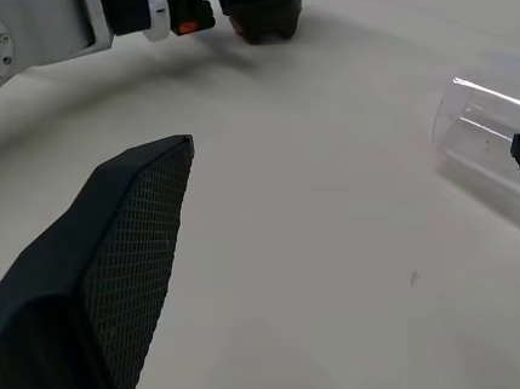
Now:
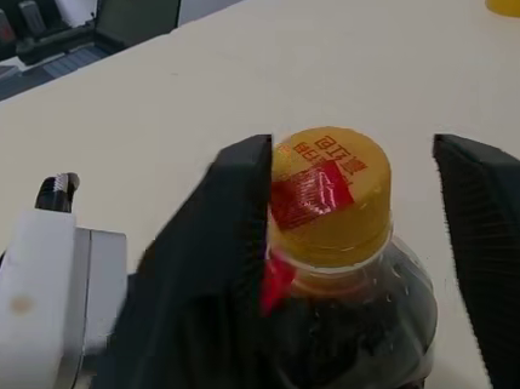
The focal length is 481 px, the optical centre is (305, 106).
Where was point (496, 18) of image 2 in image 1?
out of view
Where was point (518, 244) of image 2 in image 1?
on the gripper
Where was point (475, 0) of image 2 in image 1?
out of view
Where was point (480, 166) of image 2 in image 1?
on the gripper
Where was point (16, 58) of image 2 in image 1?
out of view
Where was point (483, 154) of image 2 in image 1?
on the gripper
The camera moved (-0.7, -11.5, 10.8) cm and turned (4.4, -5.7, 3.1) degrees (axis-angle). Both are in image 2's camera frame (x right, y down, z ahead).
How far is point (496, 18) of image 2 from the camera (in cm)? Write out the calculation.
Match in image 1: out of view, so can't triangulate
Depth by eye ≈ 55.3 cm
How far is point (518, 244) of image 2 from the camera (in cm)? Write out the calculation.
Match in image 1: it moves with the camera, so can't triangulate
Depth by eye ≈ 6.5 cm
